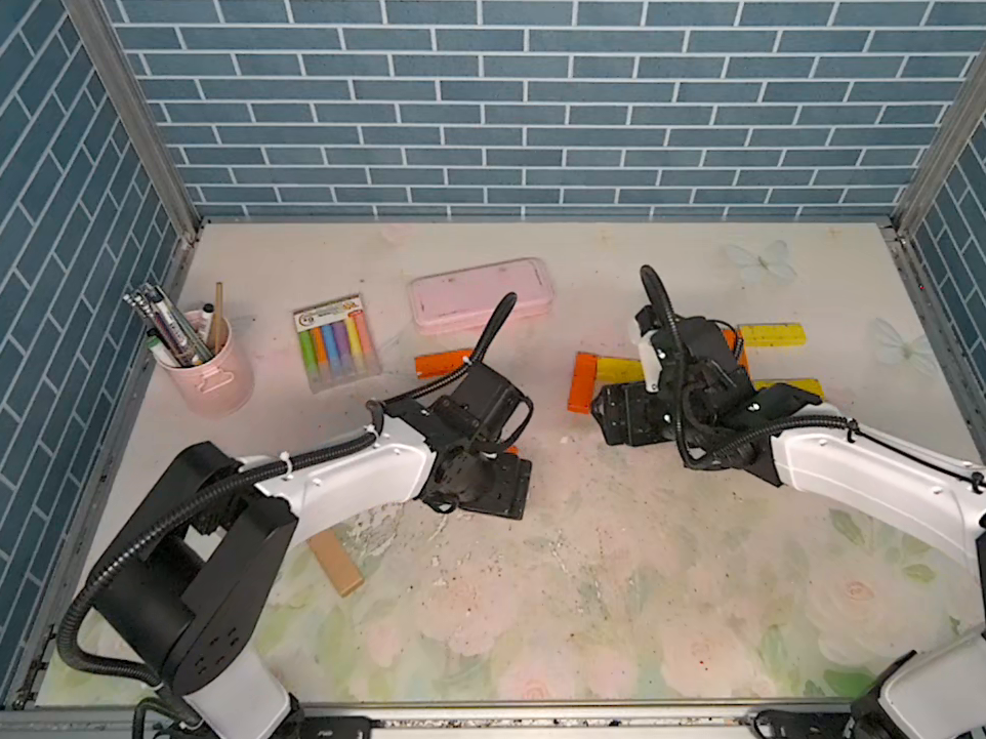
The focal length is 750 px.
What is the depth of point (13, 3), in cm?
84.9
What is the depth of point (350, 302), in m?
1.106
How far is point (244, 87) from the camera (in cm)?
107.9
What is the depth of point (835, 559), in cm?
89.5
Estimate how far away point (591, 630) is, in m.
0.838
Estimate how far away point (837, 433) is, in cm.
59.3
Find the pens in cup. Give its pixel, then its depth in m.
(171, 334), 0.932 m
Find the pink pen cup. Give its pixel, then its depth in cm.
(220, 386), 94.2 cm
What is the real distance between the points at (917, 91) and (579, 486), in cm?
74.4
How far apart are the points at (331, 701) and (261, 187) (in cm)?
77.0
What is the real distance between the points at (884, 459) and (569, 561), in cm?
43.7
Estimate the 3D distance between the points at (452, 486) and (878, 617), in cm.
52.5
